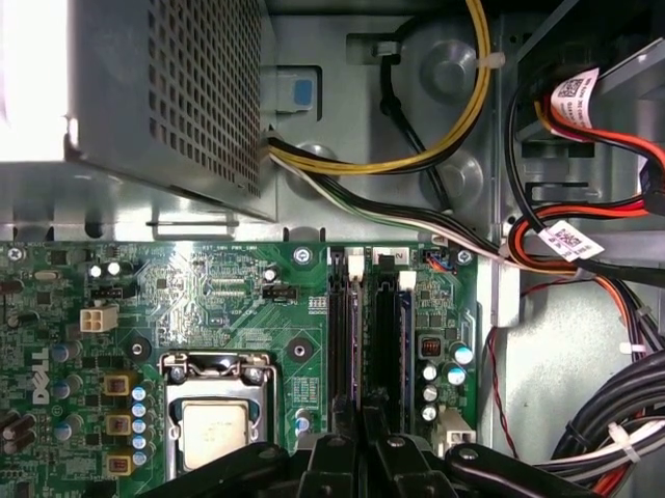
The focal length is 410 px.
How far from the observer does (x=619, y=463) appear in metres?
0.130

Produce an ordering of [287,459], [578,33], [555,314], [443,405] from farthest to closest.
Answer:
[555,314] > [443,405] > [578,33] > [287,459]

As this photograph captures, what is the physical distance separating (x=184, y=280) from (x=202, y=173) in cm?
10.9

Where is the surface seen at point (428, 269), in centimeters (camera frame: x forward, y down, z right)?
(18.5, 0.7, 4.4)

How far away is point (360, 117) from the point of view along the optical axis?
0.639ft

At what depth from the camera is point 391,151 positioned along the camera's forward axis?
19.4 centimetres

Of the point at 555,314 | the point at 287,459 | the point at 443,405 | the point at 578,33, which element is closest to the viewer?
the point at 287,459

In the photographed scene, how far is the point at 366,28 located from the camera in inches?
7.61

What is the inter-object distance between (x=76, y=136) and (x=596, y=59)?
0.451 feet

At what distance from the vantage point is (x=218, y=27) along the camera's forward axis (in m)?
0.103

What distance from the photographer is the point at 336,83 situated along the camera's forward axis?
0.195m

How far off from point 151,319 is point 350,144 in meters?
0.123

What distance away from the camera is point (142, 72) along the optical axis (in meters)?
0.062

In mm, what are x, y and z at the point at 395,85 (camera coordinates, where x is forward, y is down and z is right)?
(194, -80, 30)

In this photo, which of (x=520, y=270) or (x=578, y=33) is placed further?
(x=520, y=270)

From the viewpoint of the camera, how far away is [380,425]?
11.8 cm

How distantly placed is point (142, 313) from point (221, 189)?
11.0cm

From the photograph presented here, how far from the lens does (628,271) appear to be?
12.2 cm

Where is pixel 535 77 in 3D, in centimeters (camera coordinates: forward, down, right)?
(13.7, -6.0, 6.9)

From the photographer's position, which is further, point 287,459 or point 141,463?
point 141,463

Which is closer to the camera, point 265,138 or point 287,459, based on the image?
point 287,459

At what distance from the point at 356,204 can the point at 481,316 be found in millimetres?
80
